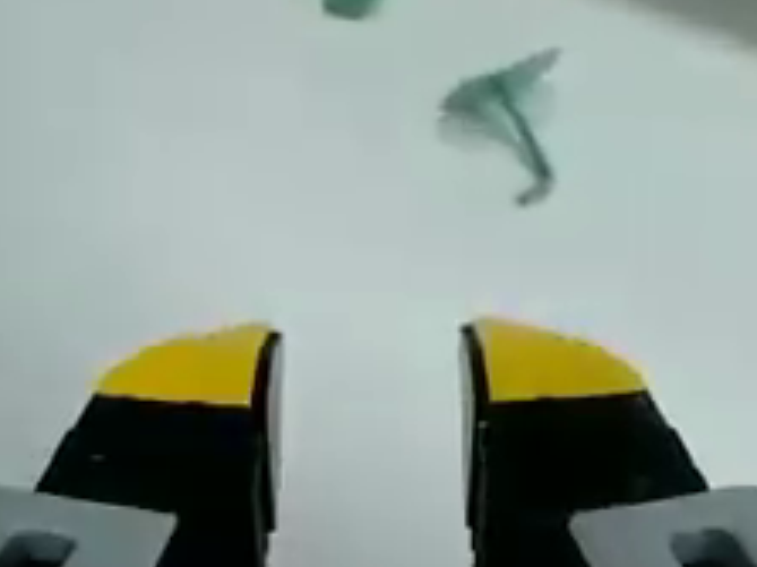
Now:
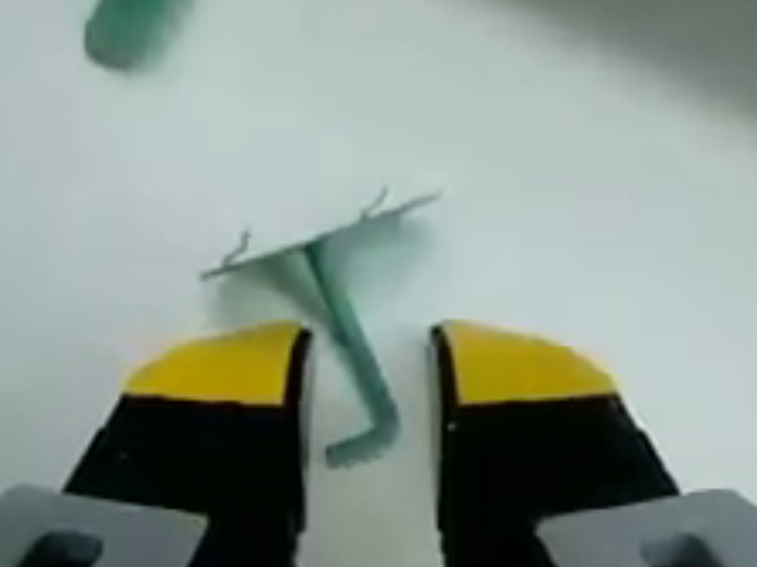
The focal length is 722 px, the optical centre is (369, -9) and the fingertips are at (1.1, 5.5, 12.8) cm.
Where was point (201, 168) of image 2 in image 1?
[417, 63]
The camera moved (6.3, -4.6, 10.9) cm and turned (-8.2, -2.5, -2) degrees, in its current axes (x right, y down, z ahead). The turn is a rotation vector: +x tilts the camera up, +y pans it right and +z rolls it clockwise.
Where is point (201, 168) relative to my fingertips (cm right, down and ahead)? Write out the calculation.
Match in image 1: (417, 63)
Lens distortion: small
With the camera's turn undone = (417, 63) rotated by (8.2, 2.5, 2) degrees = (448, -38)
Shift in x = 448 - 201 = 247 px
Pixels from centre = 448 - 369 = 79 px
Depth = (focal length * move right - pixels from centre * move ahead) / shift = (722 * 6.3 - 79 * 10.9) / 247 = (4548.6 - 861.1) / 247 = 3687.5 / 247 = 14.9 cm
Right of the camera ~ -3.6 cm
Down from the camera ~ 3.8 cm
From the fingertips = (right, down, depth) - fingertips = (-3.6, 3.8, 14.9) - (1.1, 5.5, 12.8) = (-4.7, -1.7, 2.1) cm
Between the fingers? no
